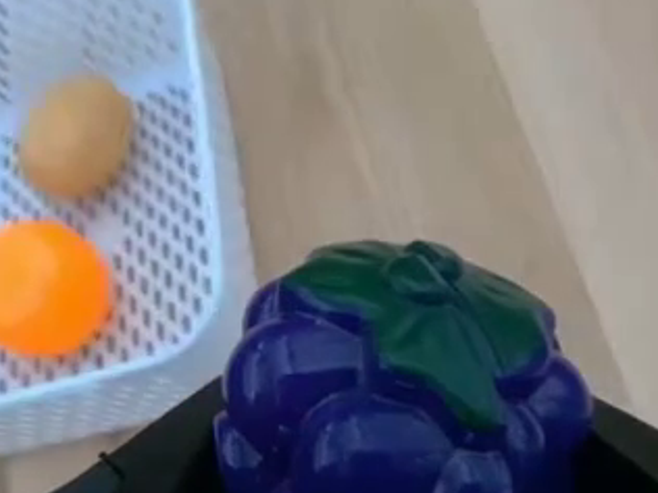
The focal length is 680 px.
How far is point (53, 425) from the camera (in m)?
0.23
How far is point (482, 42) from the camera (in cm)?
29.9
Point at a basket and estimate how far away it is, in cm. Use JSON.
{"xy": [42, 1], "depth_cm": 28.7}
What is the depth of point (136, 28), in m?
0.30
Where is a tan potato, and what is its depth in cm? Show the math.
Position in the image: (78, 123)
Edges: (66, 199), (84, 77)
Span in the image = √((84 - 66)² + (199 - 77)²) = 123 px
Real span ≈ 5.2 cm
Depth = focal length × real span / span in the image = 680 × 5.2 / 123 = 28.7 cm
